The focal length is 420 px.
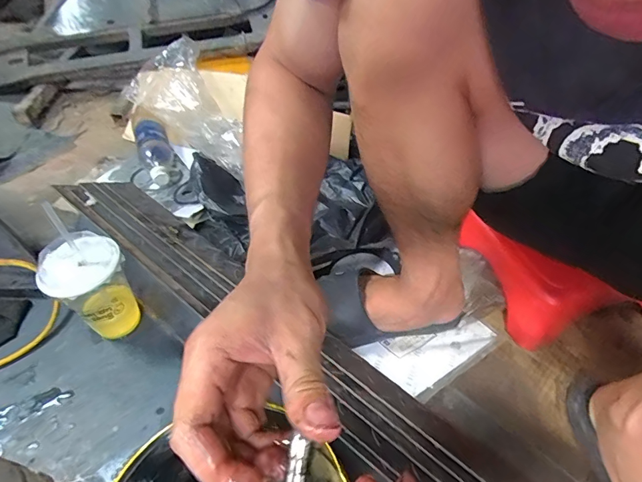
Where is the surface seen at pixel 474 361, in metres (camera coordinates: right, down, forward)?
(0.199, 0.156, 0.547)

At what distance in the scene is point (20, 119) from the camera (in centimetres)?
103.0

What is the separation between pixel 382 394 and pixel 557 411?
9.57 inches

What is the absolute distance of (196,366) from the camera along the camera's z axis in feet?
0.689

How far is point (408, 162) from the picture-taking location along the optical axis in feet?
1.079

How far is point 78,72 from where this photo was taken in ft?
3.635

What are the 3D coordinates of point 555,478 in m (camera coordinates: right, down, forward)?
(0.260, 0.263, 0.466)

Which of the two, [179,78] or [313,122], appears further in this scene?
[179,78]

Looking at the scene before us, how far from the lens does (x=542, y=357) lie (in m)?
0.552

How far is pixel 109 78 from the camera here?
1104 mm

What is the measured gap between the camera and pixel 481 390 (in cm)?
52.7

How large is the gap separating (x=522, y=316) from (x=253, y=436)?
0.427 meters

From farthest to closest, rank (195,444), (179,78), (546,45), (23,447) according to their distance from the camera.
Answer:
(179,78), (23,447), (546,45), (195,444)

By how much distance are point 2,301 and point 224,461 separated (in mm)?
618

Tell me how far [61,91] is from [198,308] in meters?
0.965

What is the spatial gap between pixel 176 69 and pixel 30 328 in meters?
0.542

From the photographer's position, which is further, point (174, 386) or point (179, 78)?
point (179, 78)

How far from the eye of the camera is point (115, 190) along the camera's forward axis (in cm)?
68.0

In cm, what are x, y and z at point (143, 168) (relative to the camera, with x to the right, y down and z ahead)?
(-35.3, -14.4, 83.6)

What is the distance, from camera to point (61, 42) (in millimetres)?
1131

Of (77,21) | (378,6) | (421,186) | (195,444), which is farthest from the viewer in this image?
(77,21)

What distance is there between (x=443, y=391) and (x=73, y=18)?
1.227 m

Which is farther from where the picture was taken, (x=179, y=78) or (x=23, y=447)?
(x=179, y=78)
